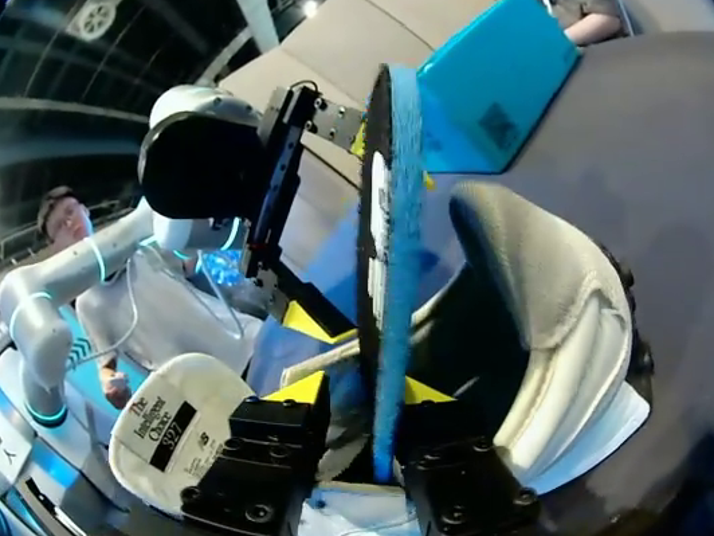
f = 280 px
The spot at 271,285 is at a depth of 17.1 cm.
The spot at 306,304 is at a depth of 15.7 cm.
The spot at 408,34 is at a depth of 168.8 cm.
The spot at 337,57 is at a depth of 177.1 cm.
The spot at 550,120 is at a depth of 24.4 cm.
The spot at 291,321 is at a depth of 16.0 cm.
